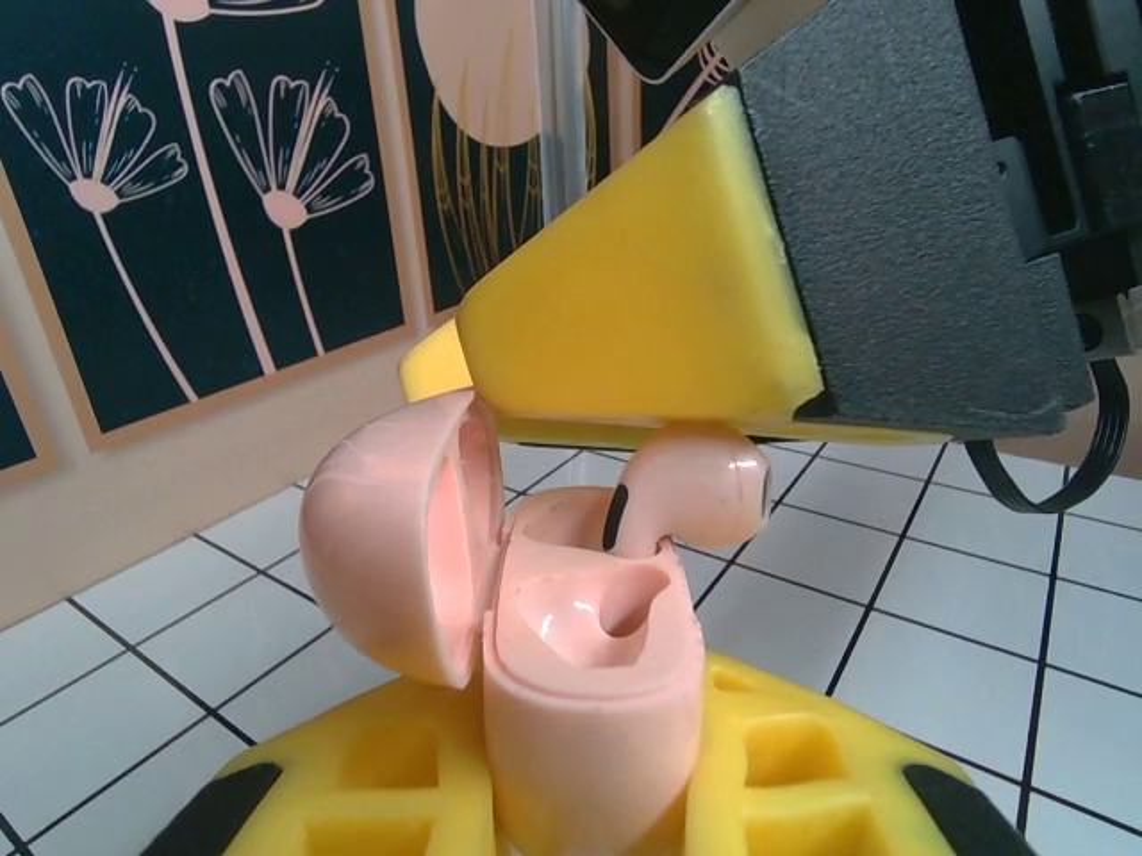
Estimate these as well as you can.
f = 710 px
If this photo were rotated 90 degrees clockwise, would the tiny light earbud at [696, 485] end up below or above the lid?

Below.

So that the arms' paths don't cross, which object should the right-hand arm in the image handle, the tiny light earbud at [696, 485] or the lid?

The tiny light earbud.

